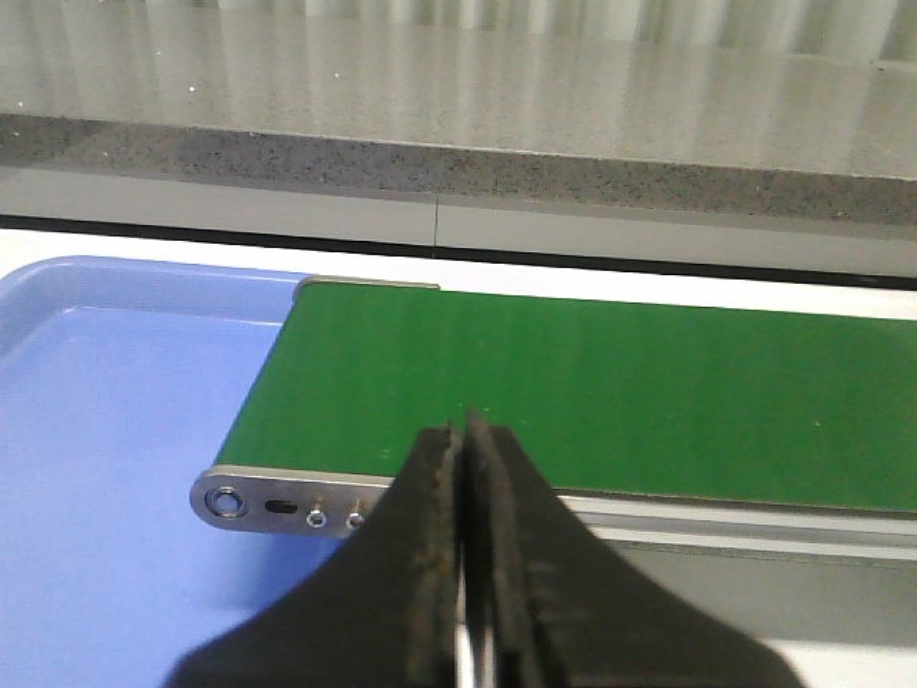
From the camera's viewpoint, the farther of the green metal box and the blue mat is the blue mat.
